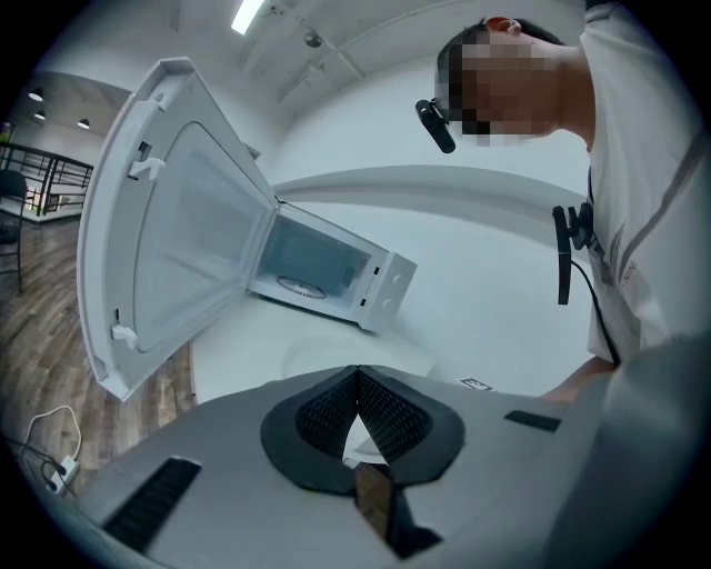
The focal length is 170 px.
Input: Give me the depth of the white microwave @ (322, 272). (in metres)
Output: Somewhere near 0.659 metres.
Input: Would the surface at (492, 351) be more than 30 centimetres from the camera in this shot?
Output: Yes.
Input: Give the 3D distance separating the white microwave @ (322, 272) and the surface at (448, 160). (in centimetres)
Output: Somewhere around 71.8 centimetres.
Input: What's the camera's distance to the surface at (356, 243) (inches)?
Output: Around 18.1 inches.
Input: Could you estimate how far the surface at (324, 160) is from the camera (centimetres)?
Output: 114.1 centimetres.
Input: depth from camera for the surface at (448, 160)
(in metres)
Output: 0.566 metres from the camera.
